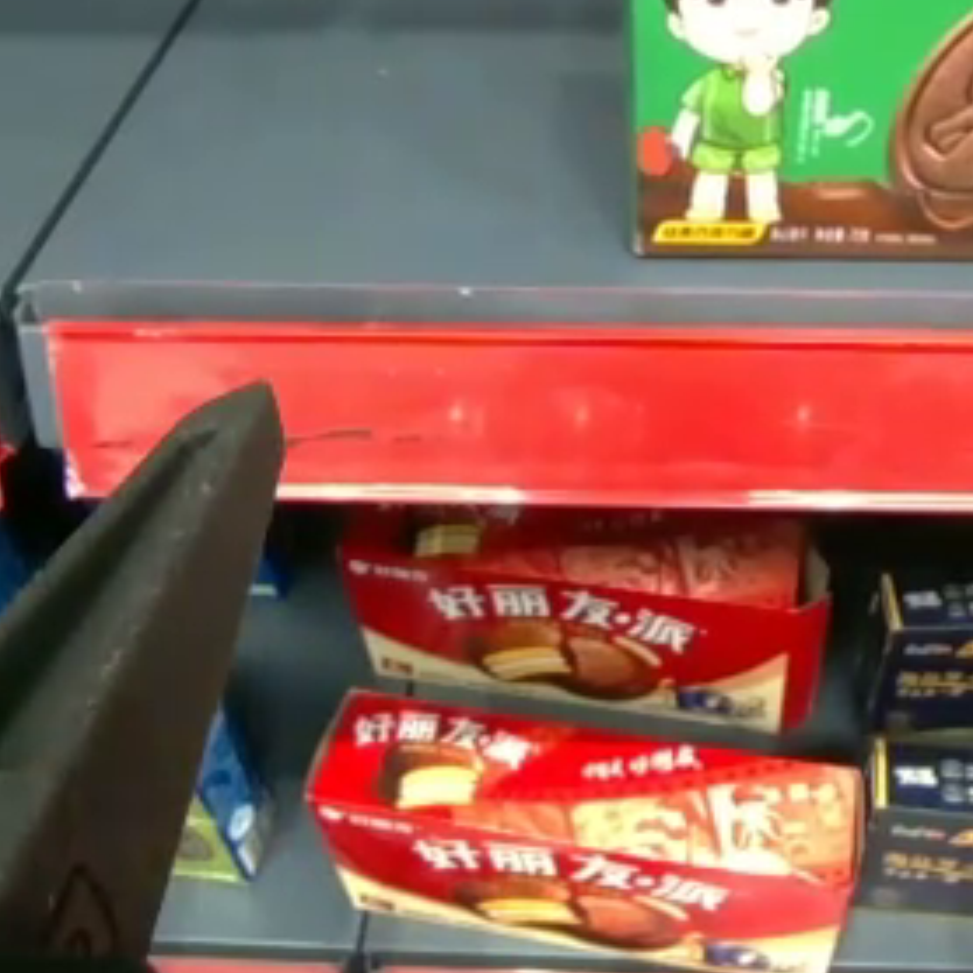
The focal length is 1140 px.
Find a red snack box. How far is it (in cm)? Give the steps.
Pixel: (547, 831)
Edge pixels: (308, 795), (850, 881)
Span in the image = √((850 − 308)² + (881 − 795)²) = 549 px
Actual span ≈ 23.1 cm
Distance from the camera = focal length × actual span ÷ span in the image = 1140 × 23.1 ÷ 549 = 48.0 cm
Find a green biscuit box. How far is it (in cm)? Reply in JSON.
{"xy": [936, 8], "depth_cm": 20.7}
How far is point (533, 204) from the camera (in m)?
0.27
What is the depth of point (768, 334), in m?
0.25
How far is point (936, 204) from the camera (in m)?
0.23
